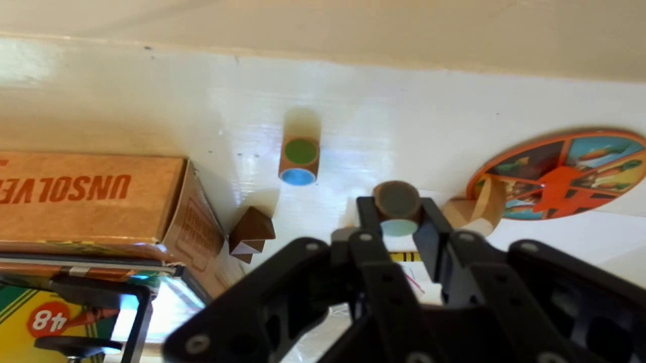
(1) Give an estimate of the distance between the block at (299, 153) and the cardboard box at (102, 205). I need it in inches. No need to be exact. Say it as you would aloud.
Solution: four inches
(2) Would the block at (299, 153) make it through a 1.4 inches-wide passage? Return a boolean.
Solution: true
